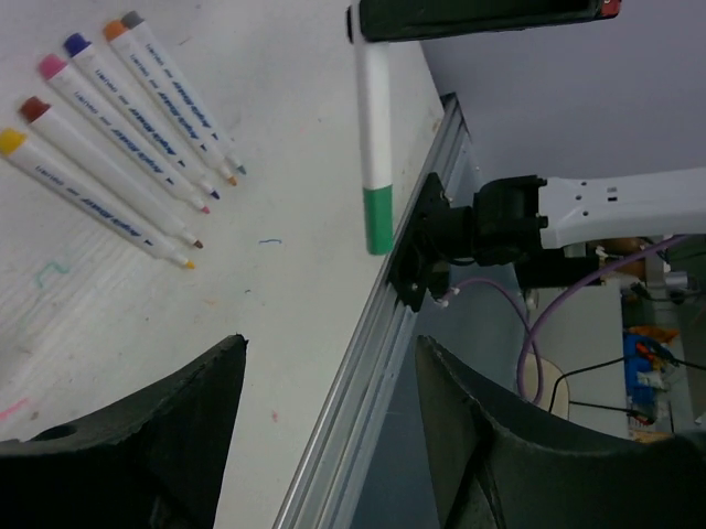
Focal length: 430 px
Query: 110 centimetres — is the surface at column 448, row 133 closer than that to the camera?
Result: Yes
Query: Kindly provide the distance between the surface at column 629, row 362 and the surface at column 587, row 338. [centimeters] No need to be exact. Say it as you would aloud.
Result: Twenty-seven centimetres
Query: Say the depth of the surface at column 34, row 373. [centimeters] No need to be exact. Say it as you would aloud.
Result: Nineteen centimetres
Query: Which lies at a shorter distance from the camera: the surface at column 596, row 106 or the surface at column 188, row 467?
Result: The surface at column 188, row 467
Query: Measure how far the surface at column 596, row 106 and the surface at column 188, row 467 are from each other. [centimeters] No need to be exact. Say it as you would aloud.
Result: Seventy-four centimetres
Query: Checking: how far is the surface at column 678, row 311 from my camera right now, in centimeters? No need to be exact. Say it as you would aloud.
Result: Eighty-seven centimetres
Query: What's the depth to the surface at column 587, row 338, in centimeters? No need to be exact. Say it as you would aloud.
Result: Two hundred seventy-nine centimetres
